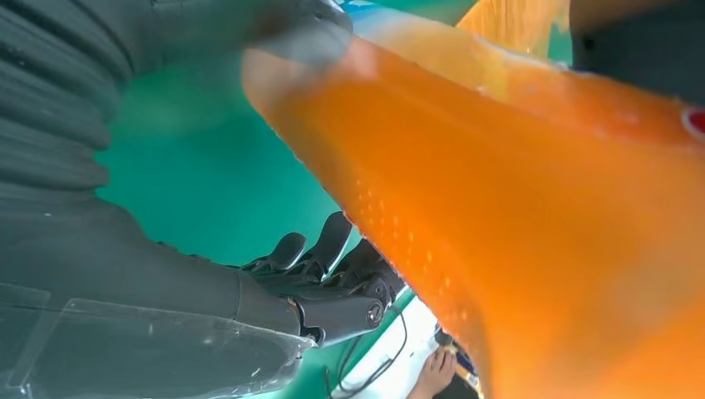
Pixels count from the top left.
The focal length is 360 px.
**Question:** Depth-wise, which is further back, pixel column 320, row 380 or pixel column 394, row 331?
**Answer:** pixel column 394, row 331

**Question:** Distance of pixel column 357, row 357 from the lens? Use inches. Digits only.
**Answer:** 26.2

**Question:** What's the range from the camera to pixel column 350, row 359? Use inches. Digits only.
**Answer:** 25.7

